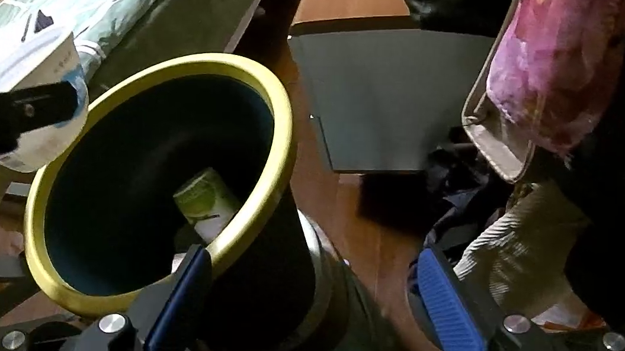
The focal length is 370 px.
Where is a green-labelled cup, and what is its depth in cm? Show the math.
Position in the image: (205, 199)
Opposite edges: (187, 221), (229, 189)
Span in pixels = sqrt((229 - 187)^2 + (221 - 189)^2) = 53 px
Actual span ≈ 5.6 cm
Depth = focal length * actual span / span in pixels = 370 * 5.6 / 53 = 39.1 cm
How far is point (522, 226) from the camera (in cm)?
26.1
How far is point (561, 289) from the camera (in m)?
0.26
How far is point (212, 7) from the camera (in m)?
1.13
